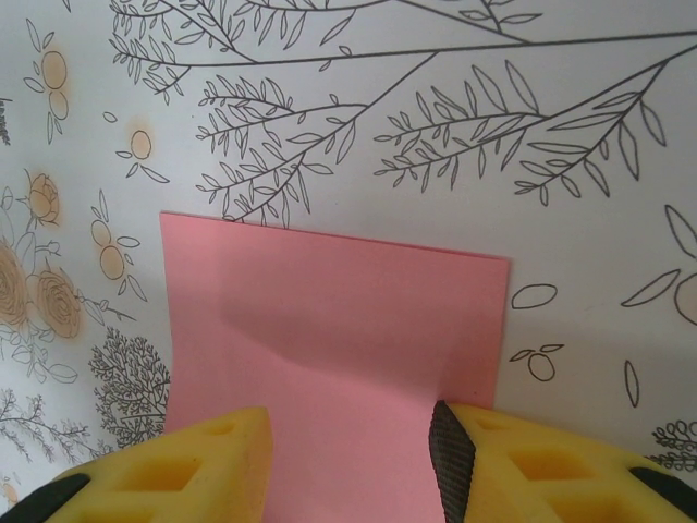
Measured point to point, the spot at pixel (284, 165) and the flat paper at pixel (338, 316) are 3.7 cm apart.
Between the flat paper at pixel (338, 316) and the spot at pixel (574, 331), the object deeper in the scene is the flat paper at pixel (338, 316).
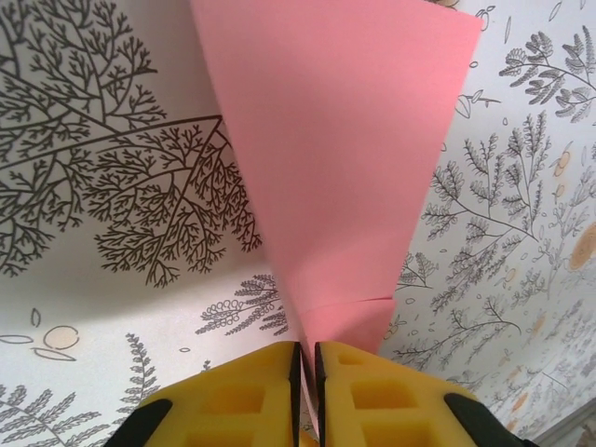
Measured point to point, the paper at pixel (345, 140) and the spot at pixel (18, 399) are 11.0 cm apart.
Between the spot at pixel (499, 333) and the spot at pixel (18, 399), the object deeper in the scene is the spot at pixel (499, 333).
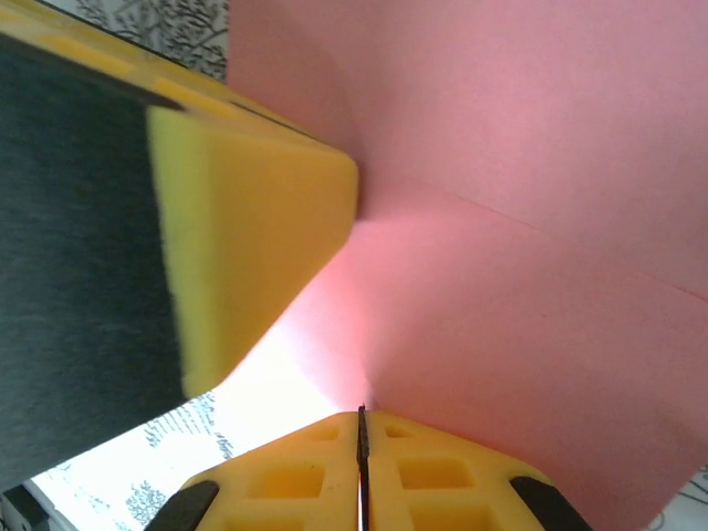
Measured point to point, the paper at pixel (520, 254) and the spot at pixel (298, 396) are 6.5 cm apart.
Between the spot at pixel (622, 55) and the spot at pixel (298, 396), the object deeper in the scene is the spot at pixel (298, 396).
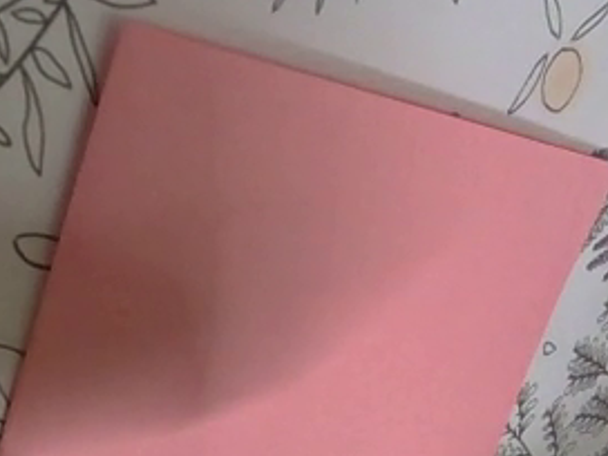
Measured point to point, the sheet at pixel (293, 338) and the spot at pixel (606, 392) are 9.2 cm apart.
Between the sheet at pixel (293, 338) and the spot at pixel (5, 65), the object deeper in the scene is the sheet at pixel (293, 338).
